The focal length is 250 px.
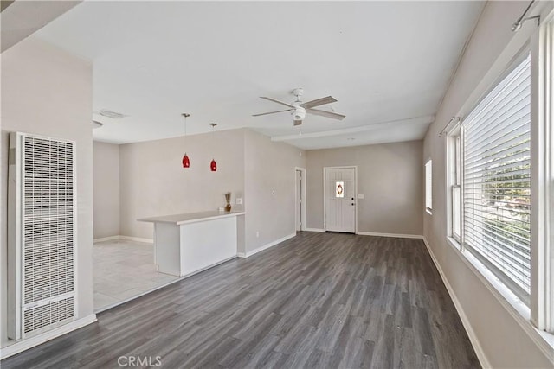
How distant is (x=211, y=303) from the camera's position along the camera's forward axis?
10.0 ft

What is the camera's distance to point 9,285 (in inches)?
82.0

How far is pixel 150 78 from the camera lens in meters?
2.98

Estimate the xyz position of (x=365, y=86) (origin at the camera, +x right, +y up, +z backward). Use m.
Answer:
(1.15, 1.27, -3.25)

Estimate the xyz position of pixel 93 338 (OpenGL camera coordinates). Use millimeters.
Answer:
(-1712, -1434, -2334)

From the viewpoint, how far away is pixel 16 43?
6.40 feet

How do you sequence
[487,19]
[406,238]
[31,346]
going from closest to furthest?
[487,19] < [31,346] < [406,238]

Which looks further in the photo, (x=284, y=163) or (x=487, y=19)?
(x=284, y=163)

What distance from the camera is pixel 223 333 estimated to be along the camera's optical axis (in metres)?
2.42

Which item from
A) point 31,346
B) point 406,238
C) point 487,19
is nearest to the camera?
point 487,19

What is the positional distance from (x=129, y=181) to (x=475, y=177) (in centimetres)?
764

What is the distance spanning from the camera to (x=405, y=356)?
2.07 metres

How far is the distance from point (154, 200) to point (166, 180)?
721 millimetres

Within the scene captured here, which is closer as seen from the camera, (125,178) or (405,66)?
(405,66)

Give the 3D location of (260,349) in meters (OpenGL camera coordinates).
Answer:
(-0.15, -1.43, -2.18)

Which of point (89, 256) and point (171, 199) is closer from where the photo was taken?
point (89, 256)

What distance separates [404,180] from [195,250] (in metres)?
5.65

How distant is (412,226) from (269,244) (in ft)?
12.9

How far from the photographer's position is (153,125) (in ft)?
16.9

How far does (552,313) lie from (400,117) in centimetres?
408

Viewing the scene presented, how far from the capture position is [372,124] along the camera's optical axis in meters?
5.03

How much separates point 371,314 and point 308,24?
9.63 feet

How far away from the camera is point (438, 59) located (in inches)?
101
